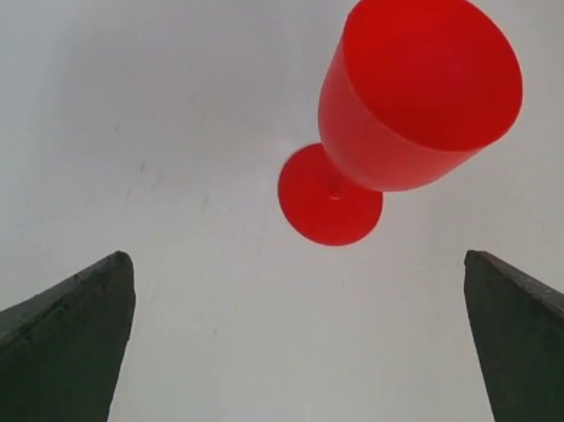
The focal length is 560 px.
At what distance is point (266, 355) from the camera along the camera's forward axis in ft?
1.150

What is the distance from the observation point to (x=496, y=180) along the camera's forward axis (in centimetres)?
41.5

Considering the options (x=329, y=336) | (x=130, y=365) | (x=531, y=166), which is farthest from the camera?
(x=531, y=166)

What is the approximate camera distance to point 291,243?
1.226ft

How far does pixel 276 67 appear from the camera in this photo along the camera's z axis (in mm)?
410

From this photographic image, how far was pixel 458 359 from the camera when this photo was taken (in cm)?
37.0

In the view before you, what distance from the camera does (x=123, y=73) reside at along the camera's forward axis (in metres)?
0.388

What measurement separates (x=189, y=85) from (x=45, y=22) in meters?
0.108

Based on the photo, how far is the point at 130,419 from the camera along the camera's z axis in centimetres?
32.7

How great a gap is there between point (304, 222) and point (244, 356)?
0.314 feet

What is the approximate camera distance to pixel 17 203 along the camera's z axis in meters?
0.350

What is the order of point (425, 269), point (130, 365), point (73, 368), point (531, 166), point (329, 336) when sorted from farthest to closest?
point (531, 166)
point (425, 269)
point (329, 336)
point (130, 365)
point (73, 368)

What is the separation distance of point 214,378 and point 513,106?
9.02 inches

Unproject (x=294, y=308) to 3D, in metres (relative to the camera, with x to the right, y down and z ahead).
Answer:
(0.008, 0.063, 0.362)

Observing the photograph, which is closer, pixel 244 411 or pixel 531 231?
pixel 244 411

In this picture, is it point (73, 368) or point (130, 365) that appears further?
point (130, 365)

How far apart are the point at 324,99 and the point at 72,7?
235mm

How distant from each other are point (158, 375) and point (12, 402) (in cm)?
25.8

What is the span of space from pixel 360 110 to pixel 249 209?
0.548ft

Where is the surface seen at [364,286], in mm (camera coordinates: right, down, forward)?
(56, 51, 374)

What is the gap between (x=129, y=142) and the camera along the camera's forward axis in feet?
1.227

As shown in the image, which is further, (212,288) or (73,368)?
(212,288)

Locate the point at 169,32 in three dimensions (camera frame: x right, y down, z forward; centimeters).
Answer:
(-8.1, -12.9, 40.3)
